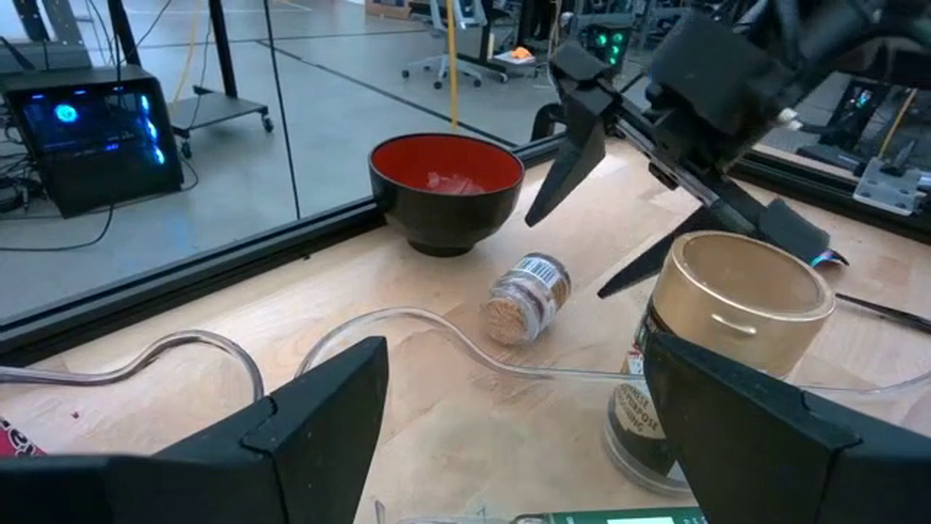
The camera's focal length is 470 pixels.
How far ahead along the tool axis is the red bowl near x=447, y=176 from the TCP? 283mm forward.
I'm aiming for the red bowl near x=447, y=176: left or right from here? Confirmed: left.
